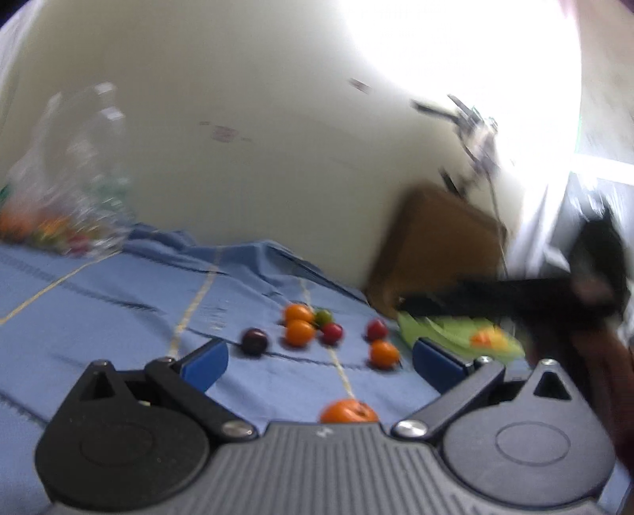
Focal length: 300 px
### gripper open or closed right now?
The gripper is open.

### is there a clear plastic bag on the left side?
Yes, there is

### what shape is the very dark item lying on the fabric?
Round, like a ball

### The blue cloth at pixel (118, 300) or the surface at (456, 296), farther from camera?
the blue cloth at pixel (118, 300)

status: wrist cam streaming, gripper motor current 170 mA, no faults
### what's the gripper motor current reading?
The gripper motor current is 170 mA.

